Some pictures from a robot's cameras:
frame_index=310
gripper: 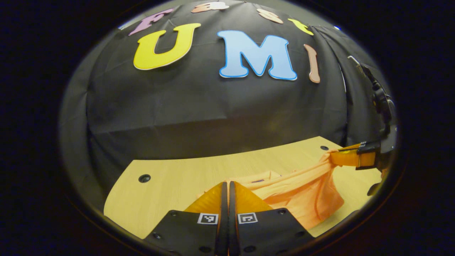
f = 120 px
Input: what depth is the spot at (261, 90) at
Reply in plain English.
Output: The depth of the spot at (261, 90) is 45.2 centimetres.
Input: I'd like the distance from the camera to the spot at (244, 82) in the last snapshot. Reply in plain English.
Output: Looking through the camera, the spot at (244, 82) in the last snapshot is about 42.5 centimetres away.
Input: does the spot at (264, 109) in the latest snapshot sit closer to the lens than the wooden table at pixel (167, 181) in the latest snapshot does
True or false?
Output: false
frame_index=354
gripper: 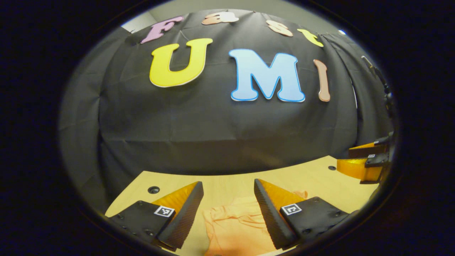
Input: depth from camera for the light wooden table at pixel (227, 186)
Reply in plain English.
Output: The camera sees the light wooden table at pixel (227, 186) at a depth of 40.7 centimetres.
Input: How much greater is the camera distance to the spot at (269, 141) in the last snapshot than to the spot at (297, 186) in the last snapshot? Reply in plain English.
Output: The front-to-back separation from the spot at (297, 186) in the last snapshot back to the spot at (269, 141) in the last snapshot is 15.5 centimetres.
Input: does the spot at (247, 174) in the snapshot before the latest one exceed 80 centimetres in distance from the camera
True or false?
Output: false
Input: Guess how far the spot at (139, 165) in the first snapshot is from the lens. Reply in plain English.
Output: The depth of the spot at (139, 165) in the first snapshot is 38.9 centimetres.
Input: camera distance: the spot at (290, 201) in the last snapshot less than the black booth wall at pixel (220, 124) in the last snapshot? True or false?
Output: true
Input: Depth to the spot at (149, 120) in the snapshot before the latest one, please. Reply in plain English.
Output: The spot at (149, 120) in the snapshot before the latest one is at a depth of 40.9 centimetres.
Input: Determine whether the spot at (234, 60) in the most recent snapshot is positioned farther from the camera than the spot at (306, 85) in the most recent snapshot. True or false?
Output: false
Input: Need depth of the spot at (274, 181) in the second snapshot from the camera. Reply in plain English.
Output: The camera is separated from the spot at (274, 181) in the second snapshot by 41.4 centimetres.
